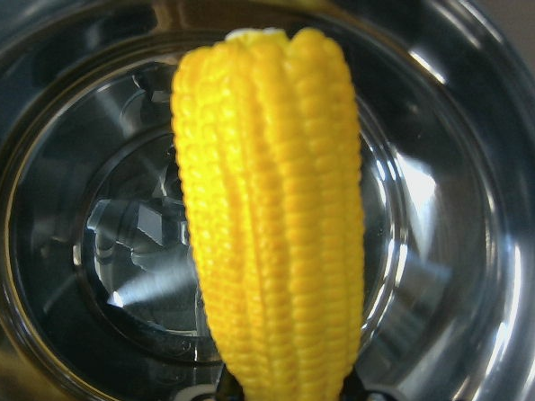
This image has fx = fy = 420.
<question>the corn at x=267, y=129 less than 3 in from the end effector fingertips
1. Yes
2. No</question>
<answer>2. No</answer>
